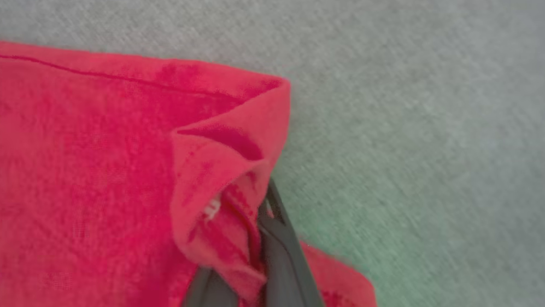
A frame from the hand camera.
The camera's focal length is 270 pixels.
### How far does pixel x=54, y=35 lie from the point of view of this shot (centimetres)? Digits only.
9.2

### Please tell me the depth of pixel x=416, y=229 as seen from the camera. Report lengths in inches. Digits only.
4.6

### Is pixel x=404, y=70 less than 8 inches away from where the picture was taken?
yes

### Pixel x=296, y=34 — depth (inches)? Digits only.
4.1

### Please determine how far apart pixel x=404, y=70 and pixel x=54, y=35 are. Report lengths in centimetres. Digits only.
14.0

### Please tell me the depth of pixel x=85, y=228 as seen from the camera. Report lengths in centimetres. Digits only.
9.2

